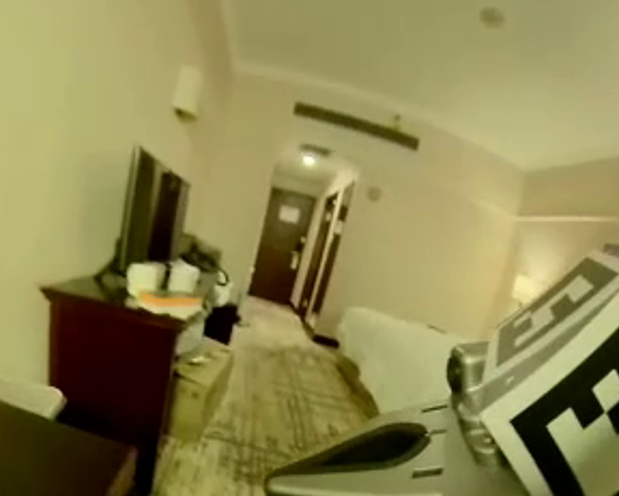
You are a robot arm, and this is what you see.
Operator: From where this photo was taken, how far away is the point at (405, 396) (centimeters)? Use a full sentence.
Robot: The z-distance from the camera to the point at (405, 396) is 170.7 centimeters.
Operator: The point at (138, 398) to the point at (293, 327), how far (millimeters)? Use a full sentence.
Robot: The distance of the point at (138, 398) from the point at (293, 327) is about 3446 millimeters.
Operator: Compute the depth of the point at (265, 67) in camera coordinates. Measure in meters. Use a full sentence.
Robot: Along the camera's viewing axis, the point at (265, 67) is 3.622 meters out.
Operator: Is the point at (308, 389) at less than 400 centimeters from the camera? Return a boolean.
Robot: True
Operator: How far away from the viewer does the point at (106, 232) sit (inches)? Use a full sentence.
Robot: In this image, the depth of the point at (106, 232) is roughly 46.4 inches.
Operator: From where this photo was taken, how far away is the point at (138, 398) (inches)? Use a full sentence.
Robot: From where the picture was taken, the point at (138, 398) is about 31.4 inches away.
